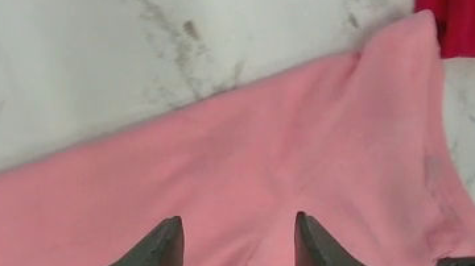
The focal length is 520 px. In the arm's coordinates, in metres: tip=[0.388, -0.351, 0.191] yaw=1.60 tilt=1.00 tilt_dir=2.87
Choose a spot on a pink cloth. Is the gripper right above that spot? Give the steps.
Pink cloth: pixel (338, 140)
Going straight down, the gripper lands at: (119, 212)
Offset right in the image ≈ 0.157 m
Offset up in the image ≈ 0.048 m
Image right, in the arm's axes = (cos(yaw), sin(yaw)) = (cos(1.60), sin(1.60)) = (-0.029, 1.000)
Image up, in the arm's axes = (-sin(yaw), cos(yaw)) = (-1.000, -0.029)
Move = offset right × image right + offset up × image up = 0.157 × (-0.029, 1.000) + 0.048 × (-1.000, -0.029) = (-0.053, 0.156) m
Target = tip + move = (0.388, -0.351) + (-0.053, 0.156) = (0.335, -0.195) m
Length of the move = √((-0.053)² + 0.156²) = 0.165 m
Lined up (within 0.02 m)? 0.165 ≥ 0.02, so no
